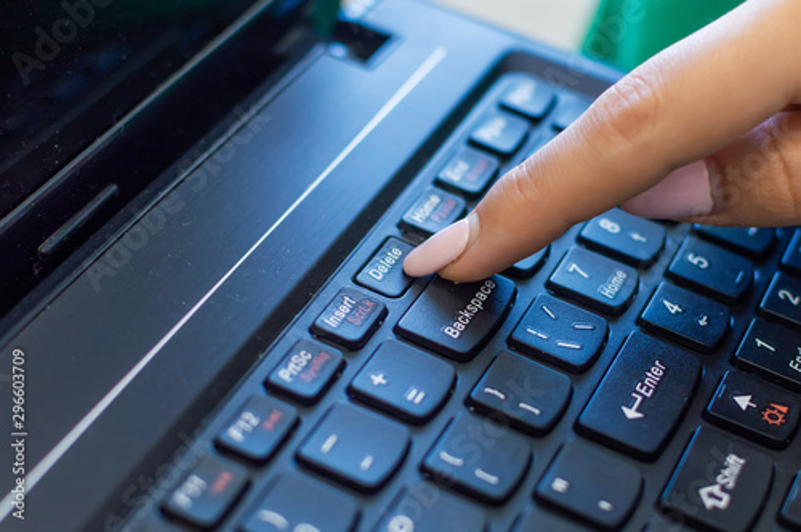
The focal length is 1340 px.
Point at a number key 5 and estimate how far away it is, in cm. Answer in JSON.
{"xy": [712, 270], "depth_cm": 23.4}
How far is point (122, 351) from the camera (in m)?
0.211
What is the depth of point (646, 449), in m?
0.208
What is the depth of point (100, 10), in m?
0.226
